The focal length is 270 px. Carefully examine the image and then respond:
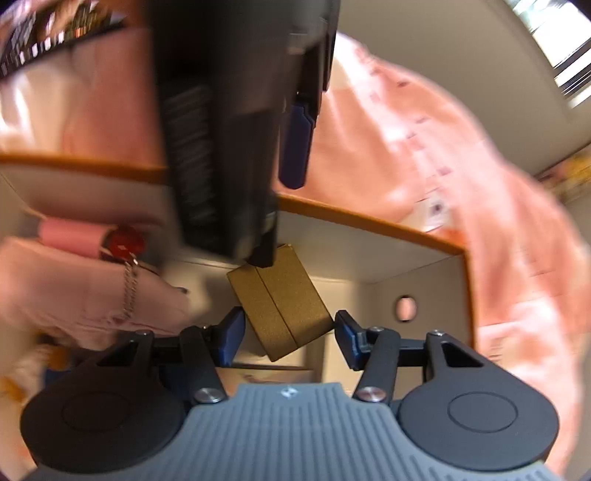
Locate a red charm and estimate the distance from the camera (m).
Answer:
(123, 241), 0.125 m

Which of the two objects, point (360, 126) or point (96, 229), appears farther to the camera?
point (360, 126)

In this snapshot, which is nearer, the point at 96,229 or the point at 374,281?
the point at 96,229

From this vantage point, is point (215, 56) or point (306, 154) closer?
point (215, 56)

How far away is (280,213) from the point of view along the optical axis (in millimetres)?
130

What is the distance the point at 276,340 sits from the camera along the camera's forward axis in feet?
0.44

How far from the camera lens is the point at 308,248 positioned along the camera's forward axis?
17.5cm

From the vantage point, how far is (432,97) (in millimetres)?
360

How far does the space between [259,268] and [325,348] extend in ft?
0.33

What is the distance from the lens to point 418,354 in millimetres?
84

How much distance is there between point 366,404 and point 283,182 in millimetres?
151

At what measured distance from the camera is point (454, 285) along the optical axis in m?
0.17

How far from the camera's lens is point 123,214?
0.421 ft

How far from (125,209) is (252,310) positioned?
8.4cm

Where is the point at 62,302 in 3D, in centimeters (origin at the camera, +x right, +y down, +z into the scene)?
(-10.8, 2.5, 9.6)

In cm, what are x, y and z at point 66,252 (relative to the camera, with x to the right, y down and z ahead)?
(-11.6, 0.2, 10.9)

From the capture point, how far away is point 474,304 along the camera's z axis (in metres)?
0.16
